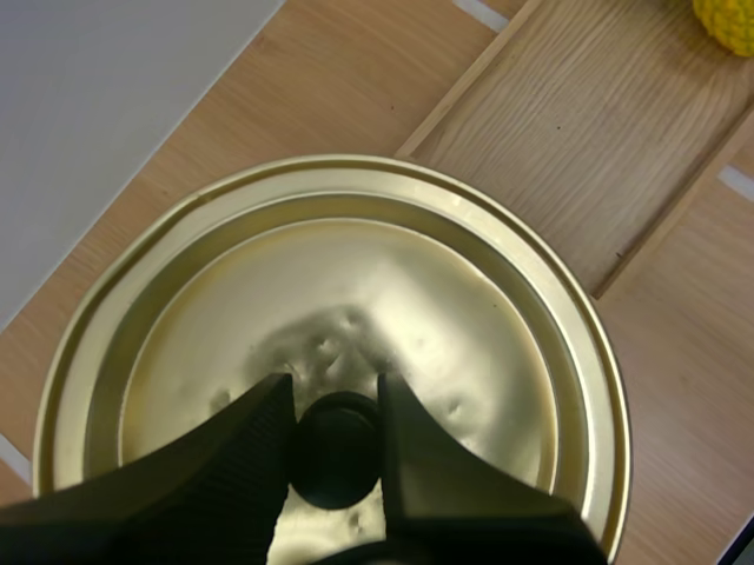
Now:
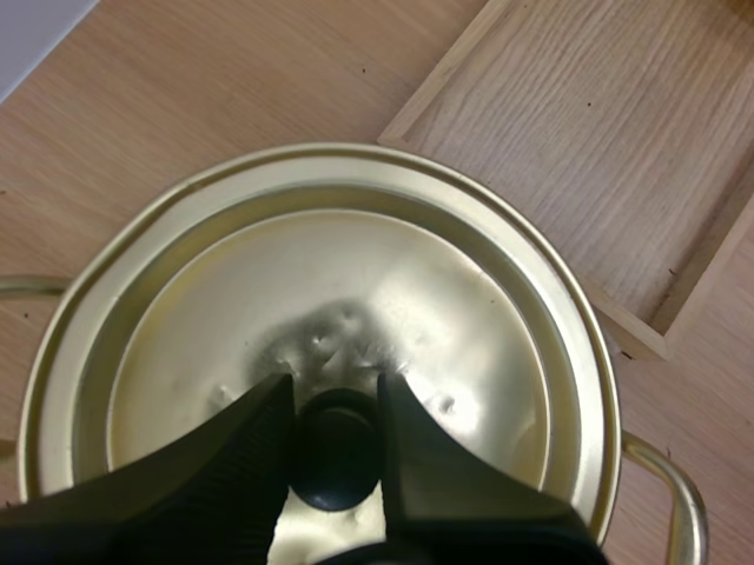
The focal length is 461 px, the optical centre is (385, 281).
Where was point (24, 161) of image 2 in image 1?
[179, 173]
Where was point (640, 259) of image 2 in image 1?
[593, 244]
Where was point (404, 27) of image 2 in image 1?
[423, 76]
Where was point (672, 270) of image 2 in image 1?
[619, 253]
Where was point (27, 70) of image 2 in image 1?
[184, 116]
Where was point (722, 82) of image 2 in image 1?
[675, 107]
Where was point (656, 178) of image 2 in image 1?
[611, 182]
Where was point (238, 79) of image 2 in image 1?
[308, 117]
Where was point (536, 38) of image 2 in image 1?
[519, 79]
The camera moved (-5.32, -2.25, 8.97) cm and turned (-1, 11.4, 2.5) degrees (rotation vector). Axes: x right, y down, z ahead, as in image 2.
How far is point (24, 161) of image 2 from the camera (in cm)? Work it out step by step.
Match in image 1: (179, 173)
Lens distortion: small
Without the rotation = (179, 173) rotated by (1, -11.4, -2.5) degrees = (50, 163)
Parallax in x = 50 - 24 = 26 px
Pixels from centre = 50 - 385 = -335 px
Depth = (focal length * move right - pixels from centre * move ahead) / parallax = (461 * (-5.32) - (-335) * 8.97) / 26 = (-2452.52 - (-3004.95)) / 26 = 552.43 / 26 = 21.2 cm
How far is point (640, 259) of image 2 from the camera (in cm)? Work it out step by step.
Match in image 1: (593, 244)
Lens distortion: small
Without the rotation = (593, 244) rotated by (1, -11.4, -2.5) degrees = (489, 232)
Parallax in x = 489 - 640 = -151 px
Pixels from centre = 489 - 385 = 104 px
Depth = (focal length * move right - pixels from centre * move ahead) / parallax = (461 * (-5.32) - 104 * 8.97) / (-151) = (-2452.52 - 932.88) / (-151) = -3385.4 / (-151) = 22.4 cm
